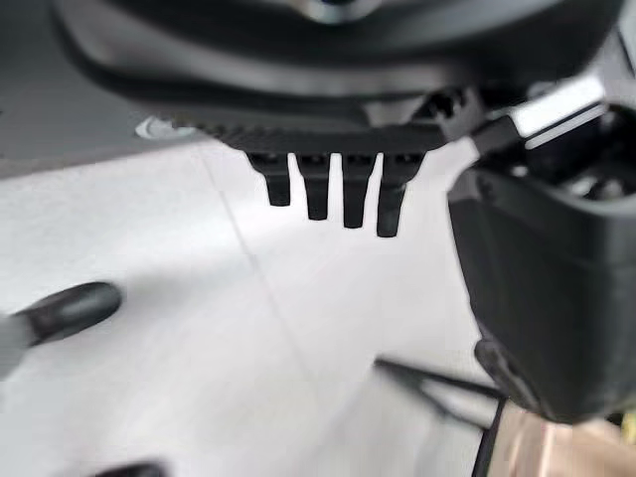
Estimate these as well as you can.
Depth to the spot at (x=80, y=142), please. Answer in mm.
389

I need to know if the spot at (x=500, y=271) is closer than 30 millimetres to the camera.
no

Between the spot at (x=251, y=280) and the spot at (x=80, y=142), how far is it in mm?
332

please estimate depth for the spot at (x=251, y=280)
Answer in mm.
597

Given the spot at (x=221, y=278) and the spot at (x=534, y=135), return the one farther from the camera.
spot at (x=221, y=278)

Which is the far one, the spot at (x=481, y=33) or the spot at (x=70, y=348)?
spot at (x=70, y=348)

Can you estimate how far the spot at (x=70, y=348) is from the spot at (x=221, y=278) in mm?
232

